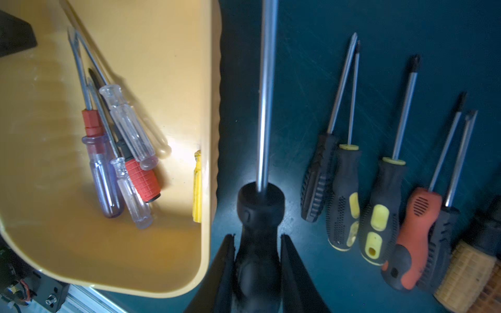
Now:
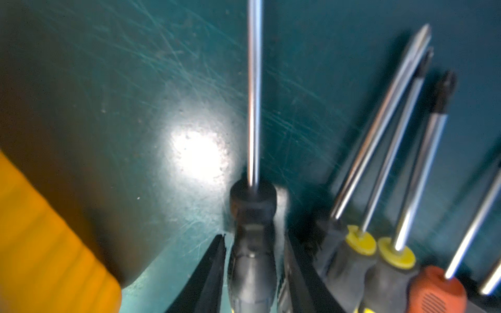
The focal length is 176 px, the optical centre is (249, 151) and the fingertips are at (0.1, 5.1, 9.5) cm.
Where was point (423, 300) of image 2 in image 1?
[414, 203]
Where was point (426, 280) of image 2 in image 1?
[418, 191]
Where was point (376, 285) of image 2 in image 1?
[382, 181]
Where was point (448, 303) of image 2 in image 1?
[429, 200]
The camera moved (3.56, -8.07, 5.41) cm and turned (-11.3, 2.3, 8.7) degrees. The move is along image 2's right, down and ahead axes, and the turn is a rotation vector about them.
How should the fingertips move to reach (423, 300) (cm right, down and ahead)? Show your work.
Same point in image 1: (414, 203)
Lens distortion: small
With the camera's turn undone = (414, 203) rotated by (11.3, -2.3, -8.7) degrees = (401, 143)
Parallax in y = 143 - 300 = -157 px
Pixels from centre = 143 - 151 = -8 px
Depth = (focal length * move down - pixels from centre * move ahead) / parallax = (176 * (-8.07) - (-8) * 5.41) / (-157) = (-1420.32 - (-43.28)) / (-157) = -1377.04 / (-157) = 8.8 cm
Right of the camera: about 8.7 cm
Down from the camera: about 7.0 cm
From the fingertips = (right, down, depth) - fingertips = (8.7, 7.0, 8.8) - (0.1, 5.1, 9.5) = (8.6, 1.9, -0.7) cm
Would closing now pinch that exact spot? no
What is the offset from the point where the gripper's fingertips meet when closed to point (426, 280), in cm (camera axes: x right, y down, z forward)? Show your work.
Same point in image 1: (418, 191)
Lens distortion: small
With the camera's turn undone = (418, 191) rotated by (11.3, -2.3, -8.7) degrees = (405, 131)
Parallax in y = 131 - 280 = -149 px
Pixels from centre = 131 - 151 = -20 px
Depth = (focal length * move down - pixels from centre * move ahead) / parallax = (176 * (-8.07) - (-20) * 5.41) / (-149) = (-1420.32 - (-108.2)) / (-149) = -1312.12 / (-149) = 8.8 cm
Right of the camera: about 8.9 cm
Down from the camera: about 6.0 cm
From the fingertips = (right, down, depth) - fingertips = (8.9, 6.0, 8.8) - (0.1, 5.1, 9.5) = (8.8, 0.9, -0.7) cm
Would closing now pinch that exact spot? no
